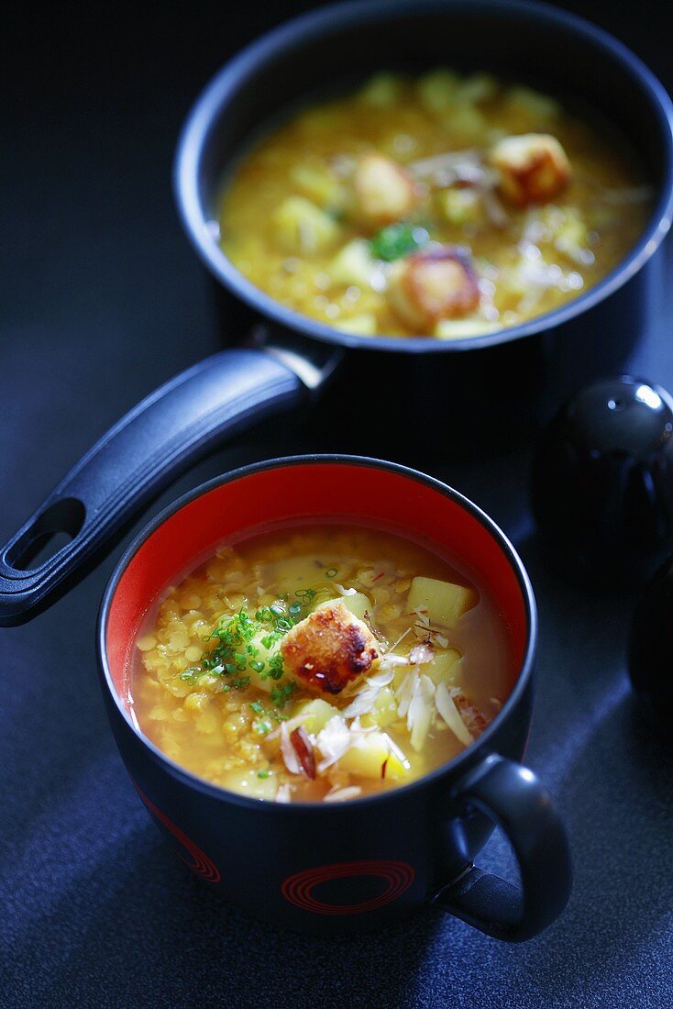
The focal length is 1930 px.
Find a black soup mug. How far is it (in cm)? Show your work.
Location: (377, 827)
Edges: (219, 481), (510, 940)
Size in pixels = sqrt((510 - 219)^2 + (940 - 481)^2) = 543 px
True size ≈ 13.3 cm
Distance = focal length * true size / size in pixels = 1930 * 13.3 / 543 = 47.3 cm
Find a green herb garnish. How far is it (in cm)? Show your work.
Location: (398, 241)
Edges: (371, 249), (427, 232)
Size in pixels = sqrt((427 - 371)^2 + (249 - 232)^2) = 59 px
True size ≈ 2.0 cm
Distance = focal length * true size / size in pixels = 1930 * 2.0 / 59 = 65.4 cm
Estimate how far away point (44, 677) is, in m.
0.58
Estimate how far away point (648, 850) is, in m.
0.53
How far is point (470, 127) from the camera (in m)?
0.70
